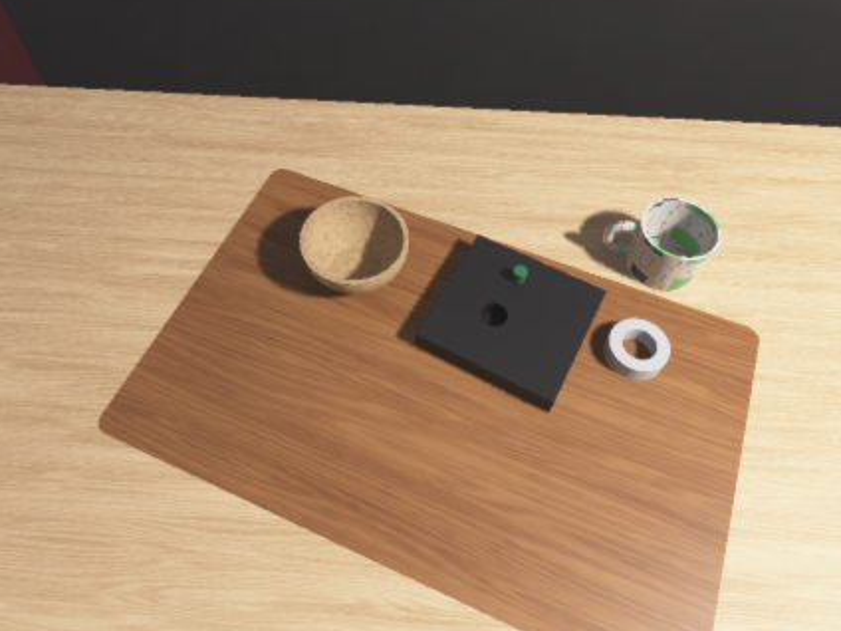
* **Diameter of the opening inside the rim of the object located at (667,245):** 6.8 centimetres
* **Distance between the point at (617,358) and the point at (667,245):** 15.7 centimetres
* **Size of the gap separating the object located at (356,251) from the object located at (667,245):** 19.6 centimetres
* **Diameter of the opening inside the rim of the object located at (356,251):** 9.5 centimetres
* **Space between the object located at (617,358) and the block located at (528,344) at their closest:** 1.9 centimetres
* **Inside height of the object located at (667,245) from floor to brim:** 5.3 centimetres
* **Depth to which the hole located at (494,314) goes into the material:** 1.7 centimetres
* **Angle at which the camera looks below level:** 60°
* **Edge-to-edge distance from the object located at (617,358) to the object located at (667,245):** 5.1 centimetres
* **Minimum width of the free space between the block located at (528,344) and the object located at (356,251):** 4.5 centimetres
